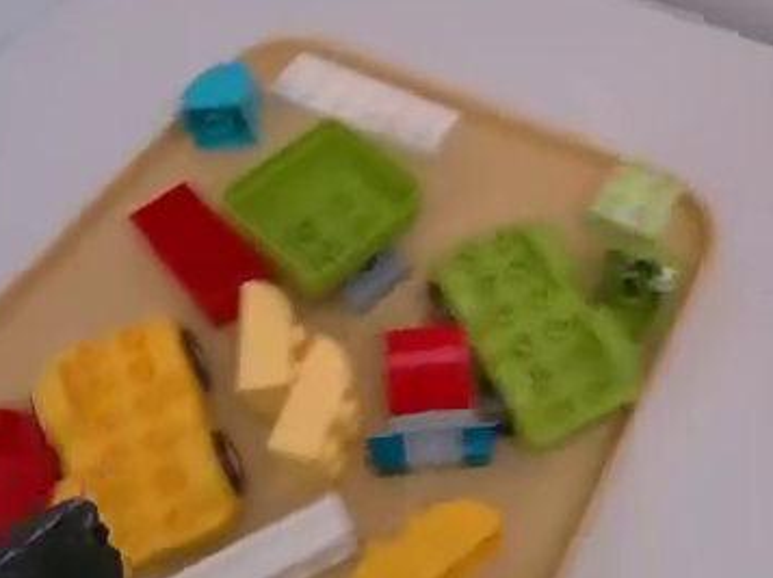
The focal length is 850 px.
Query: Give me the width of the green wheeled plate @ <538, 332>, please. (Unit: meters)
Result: Best guess: 0.051 m.
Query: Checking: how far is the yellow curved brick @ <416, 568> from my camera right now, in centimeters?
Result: 28.3 cm.
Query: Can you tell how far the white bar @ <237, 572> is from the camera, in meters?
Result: Roughly 0.273 m from the viewpoint.
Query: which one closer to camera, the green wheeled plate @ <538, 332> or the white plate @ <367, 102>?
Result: It looks like the green wheeled plate is nearer.
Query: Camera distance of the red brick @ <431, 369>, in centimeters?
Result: Maybe 32.9 cm.
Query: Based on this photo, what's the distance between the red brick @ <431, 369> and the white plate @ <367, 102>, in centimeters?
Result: roughly 16.6 cm
